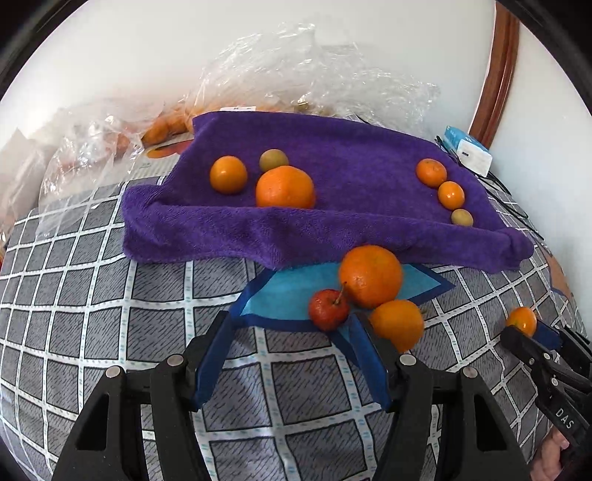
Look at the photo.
the point at [214, 293] vs the point at [407, 269] farther: The point at [407, 269]
the point at [470, 308] camera depth: 13.9 centimeters
lens-to-point at [225, 388] distance: 9.8 centimeters
